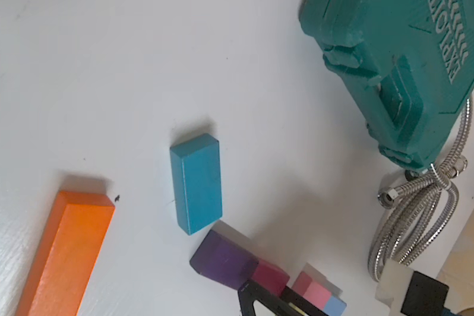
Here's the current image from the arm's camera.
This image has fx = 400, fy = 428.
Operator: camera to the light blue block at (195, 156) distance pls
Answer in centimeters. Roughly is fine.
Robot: Roughly 25 cm
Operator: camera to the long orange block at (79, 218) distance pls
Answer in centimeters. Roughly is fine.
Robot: Roughly 21 cm
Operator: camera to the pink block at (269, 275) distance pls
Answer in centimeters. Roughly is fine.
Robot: Roughly 34 cm
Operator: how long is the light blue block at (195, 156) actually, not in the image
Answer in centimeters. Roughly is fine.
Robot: Roughly 6 cm
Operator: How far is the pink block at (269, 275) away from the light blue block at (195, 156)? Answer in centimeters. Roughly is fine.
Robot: Roughly 15 cm
